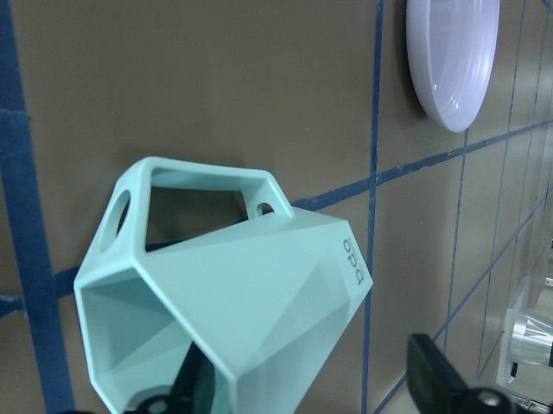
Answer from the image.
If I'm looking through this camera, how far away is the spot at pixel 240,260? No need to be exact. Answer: 13 centimeters.
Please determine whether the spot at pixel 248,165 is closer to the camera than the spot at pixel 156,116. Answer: Nope.
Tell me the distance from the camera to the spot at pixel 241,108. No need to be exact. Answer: 19 centimeters.
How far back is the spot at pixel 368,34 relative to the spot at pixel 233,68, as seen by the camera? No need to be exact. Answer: 9 centimeters.
